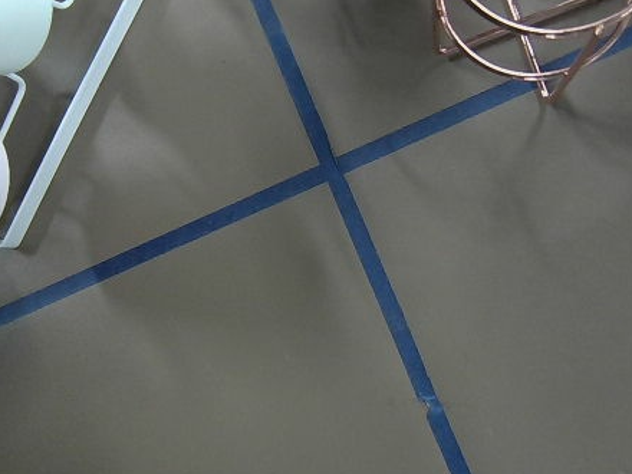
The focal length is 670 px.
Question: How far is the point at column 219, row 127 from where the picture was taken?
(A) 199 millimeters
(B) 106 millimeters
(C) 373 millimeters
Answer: C

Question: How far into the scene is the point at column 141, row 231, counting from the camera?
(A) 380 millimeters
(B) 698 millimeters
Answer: A

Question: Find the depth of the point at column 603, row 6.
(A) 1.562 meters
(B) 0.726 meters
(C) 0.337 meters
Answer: C

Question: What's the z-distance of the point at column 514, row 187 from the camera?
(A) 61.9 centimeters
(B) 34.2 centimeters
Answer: B

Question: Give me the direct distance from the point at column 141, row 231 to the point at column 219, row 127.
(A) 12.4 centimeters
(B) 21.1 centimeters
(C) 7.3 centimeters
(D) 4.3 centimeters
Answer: C

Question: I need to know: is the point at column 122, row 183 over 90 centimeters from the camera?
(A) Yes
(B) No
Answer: B

